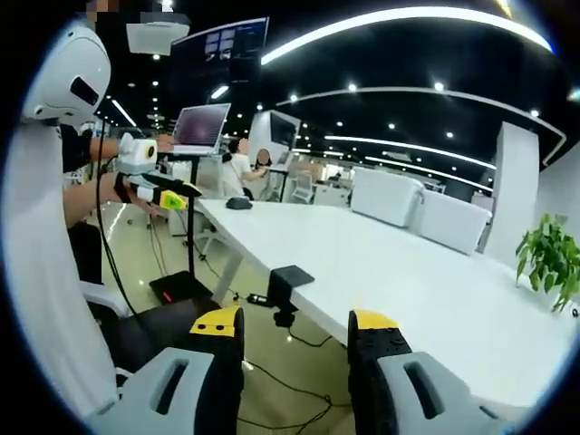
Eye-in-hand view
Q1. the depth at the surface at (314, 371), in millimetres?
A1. Approximately 721mm

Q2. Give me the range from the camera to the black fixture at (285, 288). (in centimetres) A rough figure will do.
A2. Approximately 25cm

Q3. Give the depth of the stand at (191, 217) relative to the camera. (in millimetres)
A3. Approximately 931mm

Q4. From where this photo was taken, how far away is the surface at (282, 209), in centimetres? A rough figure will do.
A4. Approximately 79cm

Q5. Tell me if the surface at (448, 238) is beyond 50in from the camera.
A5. No

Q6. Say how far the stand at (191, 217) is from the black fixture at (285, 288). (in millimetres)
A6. Approximately 885mm

